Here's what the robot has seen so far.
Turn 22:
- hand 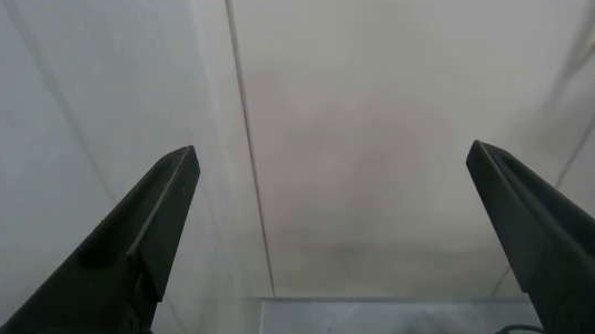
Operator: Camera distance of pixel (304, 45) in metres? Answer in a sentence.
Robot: I'd estimate 0.472 m.
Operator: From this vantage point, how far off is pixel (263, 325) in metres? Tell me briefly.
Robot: About 0.761 m from the camera.
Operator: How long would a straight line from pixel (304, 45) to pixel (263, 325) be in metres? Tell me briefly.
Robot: 0.578 m
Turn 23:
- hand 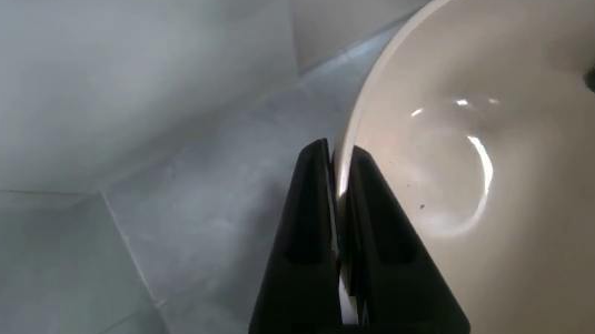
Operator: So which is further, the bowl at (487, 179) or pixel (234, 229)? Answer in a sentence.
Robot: It would be pixel (234, 229).
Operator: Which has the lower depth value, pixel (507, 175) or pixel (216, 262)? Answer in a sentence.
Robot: I'd say pixel (507, 175).
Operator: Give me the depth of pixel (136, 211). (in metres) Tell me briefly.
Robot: About 0.691 m.
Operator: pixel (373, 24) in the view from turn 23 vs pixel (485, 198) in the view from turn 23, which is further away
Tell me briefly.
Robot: Pixel (373, 24) in the view from turn 23, by depth.
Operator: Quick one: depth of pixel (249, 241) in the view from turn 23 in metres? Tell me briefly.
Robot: Roughly 0.691 m from the viewpoint.
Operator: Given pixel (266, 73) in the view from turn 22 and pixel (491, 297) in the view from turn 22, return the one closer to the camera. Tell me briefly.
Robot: Pixel (266, 73) in the view from turn 22.
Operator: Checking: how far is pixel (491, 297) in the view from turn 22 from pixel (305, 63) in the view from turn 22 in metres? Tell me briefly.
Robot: Around 0.693 m.
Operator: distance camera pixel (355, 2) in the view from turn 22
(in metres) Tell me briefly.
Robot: 0.437 m.
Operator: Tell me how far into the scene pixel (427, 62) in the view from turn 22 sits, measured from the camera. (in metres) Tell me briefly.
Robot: Maybe 0.474 m.
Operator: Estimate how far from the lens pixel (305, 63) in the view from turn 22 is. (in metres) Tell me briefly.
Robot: Roughly 0.487 m from the viewpoint.
